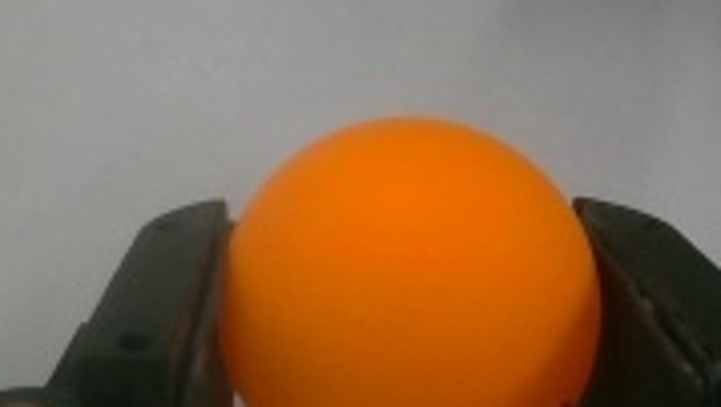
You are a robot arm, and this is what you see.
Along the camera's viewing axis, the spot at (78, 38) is 17.2 centimetres out.
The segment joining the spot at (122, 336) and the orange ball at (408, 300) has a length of 2.3 centimetres.
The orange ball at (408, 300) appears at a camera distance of 7.0 centimetres.
